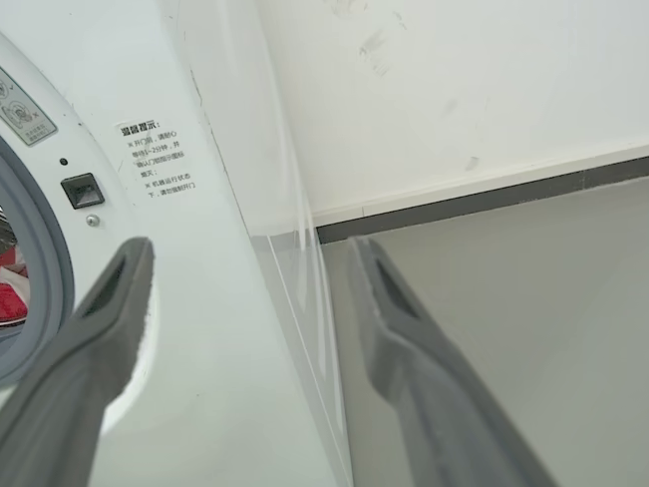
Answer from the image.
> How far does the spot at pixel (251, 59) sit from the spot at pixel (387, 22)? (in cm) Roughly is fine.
39 cm
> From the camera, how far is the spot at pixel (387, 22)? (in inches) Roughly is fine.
32 in
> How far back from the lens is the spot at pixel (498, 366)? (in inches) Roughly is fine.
29 in
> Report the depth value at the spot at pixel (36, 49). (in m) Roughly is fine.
0.23 m
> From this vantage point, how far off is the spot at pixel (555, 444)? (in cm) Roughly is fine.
62 cm
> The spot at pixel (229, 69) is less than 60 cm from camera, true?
Yep
